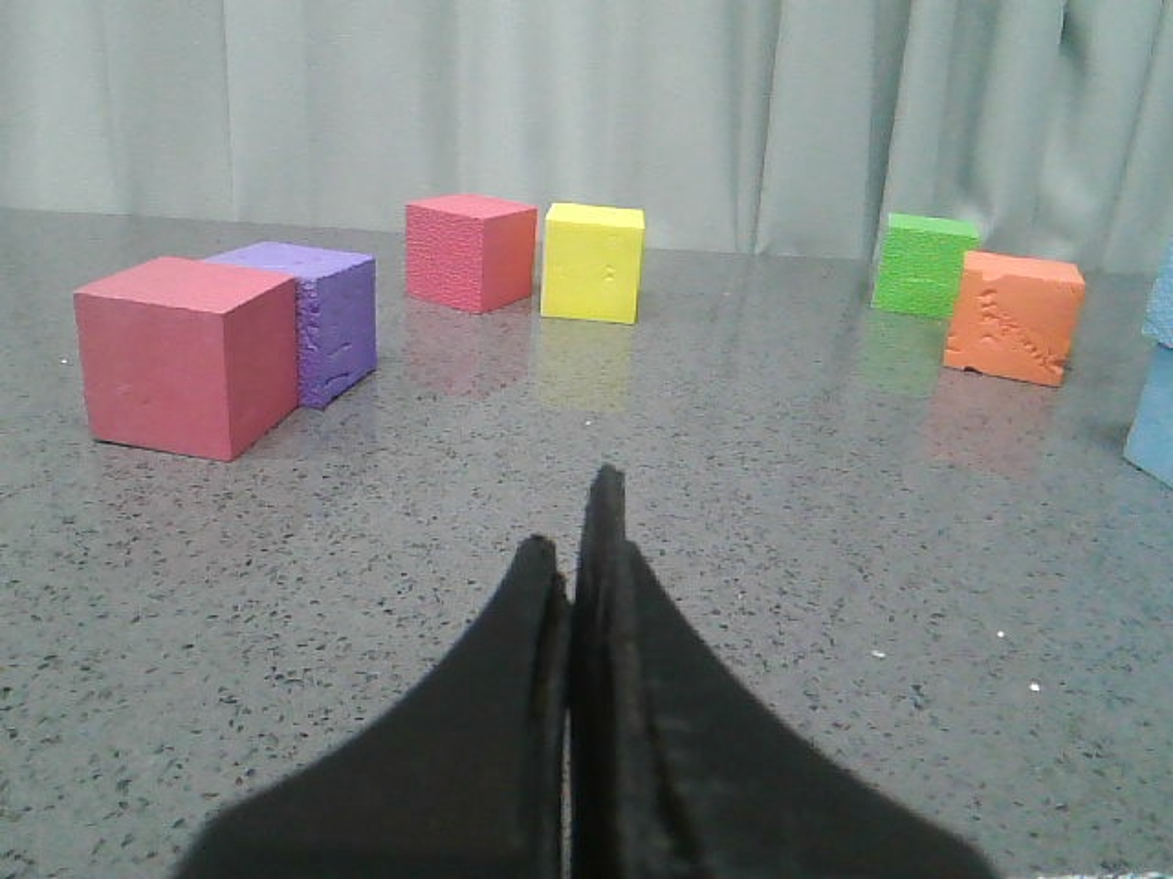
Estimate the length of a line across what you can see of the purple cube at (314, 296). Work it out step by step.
Real span ≈ 7.3 cm
Opposite edges: (280, 244), (365, 375)
Span in pixels = √((365 − 280)² + (375 − 244)²) = 156 px
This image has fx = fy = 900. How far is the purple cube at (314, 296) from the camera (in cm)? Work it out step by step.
Depth = focal length × real span / span in pixels = 900 × 7.3 / 156 = 42.1 cm
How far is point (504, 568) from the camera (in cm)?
29.6
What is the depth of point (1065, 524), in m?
0.358
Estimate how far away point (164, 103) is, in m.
0.715
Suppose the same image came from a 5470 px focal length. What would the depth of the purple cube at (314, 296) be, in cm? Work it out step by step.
Depth = focal length × real span / span in pixels = 5470 × 7.3 / 156 = 256.0 cm
